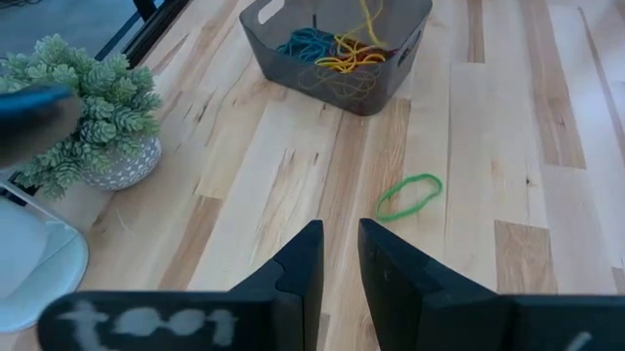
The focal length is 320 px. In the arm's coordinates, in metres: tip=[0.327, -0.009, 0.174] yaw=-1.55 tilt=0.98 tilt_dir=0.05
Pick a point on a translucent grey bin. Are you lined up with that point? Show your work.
Translucent grey bin: at (358, 91)
Going straight down, the gripper lands at: (341, 334)
Gap right in the picture ≈ 0.031 m
Gap up in the picture ≈ 0.232 m
Picture right, in the arm's axes = (cos(yaw), sin(yaw)) = (cos(-1.55), sin(-1.55)) = (0.021, -1.000)
Picture up, in the arm's axes = (-sin(yaw), cos(yaw)) = (1.000, 0.021)
Move = gap right * picture right + gap up * picture up = 0.031 * (0.021, -1.000) + 0.232 * (1.000, 0.021) = (0.233, -0.026) m
Goal = tip + move = (0.327, -0.009) + (0.233, -0.026) = (0.560, -0.035) m
Distance to move = sqrt(0.233^2 + (-0.026)^2) = 0.234 m
Lined up (within 0.02 m)? 0.234 >= 0.02, so no
